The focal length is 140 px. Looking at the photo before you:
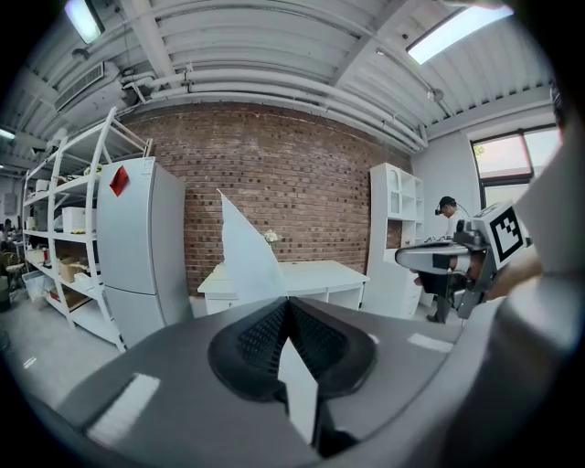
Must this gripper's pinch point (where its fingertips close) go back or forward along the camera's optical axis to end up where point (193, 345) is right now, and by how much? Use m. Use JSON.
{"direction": "back", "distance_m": 0.072}

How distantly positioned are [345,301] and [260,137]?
6.050ft

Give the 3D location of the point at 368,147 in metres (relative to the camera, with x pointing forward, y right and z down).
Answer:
(1.723, 1.189, -1.265)

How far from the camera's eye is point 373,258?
5.358 feet

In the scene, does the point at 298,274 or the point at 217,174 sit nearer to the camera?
the point at 298,274

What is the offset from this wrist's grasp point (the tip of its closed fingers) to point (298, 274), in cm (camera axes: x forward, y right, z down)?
(99.5, 6.2, 30.5)

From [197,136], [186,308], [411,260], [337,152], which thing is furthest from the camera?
[337,152]

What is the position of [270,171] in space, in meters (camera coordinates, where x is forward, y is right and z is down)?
(1.359, -0.206, -0.626)

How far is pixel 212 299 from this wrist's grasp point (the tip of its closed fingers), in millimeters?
865

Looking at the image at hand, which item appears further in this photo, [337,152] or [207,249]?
[337,152]

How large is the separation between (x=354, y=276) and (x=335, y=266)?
27.6 centimetres

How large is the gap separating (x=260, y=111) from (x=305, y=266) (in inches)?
71.22

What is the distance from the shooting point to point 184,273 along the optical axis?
3.586 feet

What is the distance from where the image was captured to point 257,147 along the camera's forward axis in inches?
51.56

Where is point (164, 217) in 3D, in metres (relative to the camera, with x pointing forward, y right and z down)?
(0.767, -0.883, -0.100)

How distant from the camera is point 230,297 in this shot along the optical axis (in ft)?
2.42

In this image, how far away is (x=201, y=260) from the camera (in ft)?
3.98

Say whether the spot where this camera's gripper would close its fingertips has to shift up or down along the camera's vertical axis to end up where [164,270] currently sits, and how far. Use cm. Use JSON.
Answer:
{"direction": "down", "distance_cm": 22.5}

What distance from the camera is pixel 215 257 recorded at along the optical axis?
1252 mm

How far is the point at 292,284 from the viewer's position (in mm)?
926

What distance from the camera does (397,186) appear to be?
4.848ft

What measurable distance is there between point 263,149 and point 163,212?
1.11 metres

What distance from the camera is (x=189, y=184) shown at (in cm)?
115.0

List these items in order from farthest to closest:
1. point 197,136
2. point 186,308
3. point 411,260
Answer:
point 197,136 → point 186,308 → point 411,260

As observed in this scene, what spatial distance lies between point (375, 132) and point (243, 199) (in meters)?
2.18

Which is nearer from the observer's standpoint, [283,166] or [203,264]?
[203,264]

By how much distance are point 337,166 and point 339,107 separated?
2.533 feet
